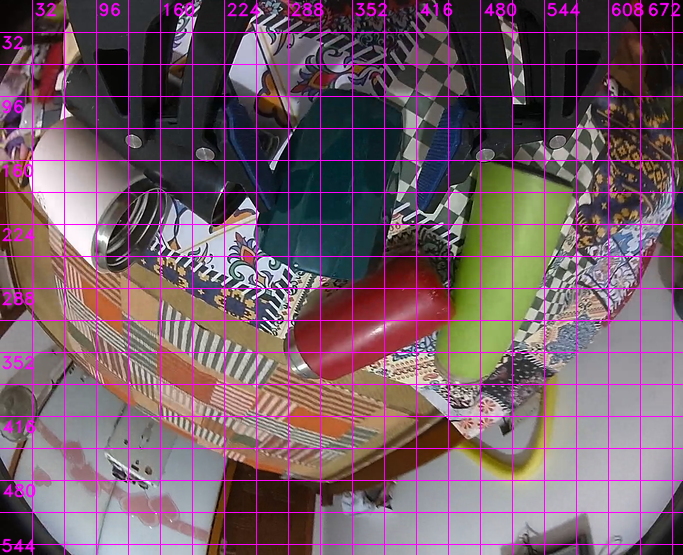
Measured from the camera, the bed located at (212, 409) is 634 millimetres away.
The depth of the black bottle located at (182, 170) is 102 millimetres.
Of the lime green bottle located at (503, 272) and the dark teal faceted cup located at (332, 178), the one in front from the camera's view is the dark teal faceted cup.
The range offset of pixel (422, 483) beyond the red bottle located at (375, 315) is 971 millimetres.
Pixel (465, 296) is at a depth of 165 millimetres.
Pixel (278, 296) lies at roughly 217 millimetres from the camera.
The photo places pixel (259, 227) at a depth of 129 millimetres.
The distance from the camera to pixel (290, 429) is 662 millimetres.
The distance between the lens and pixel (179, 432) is 774 millimetres.
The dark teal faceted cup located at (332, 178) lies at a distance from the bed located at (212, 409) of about 801 millimetres.
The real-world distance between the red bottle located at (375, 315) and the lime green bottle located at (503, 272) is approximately 83 millimetres.
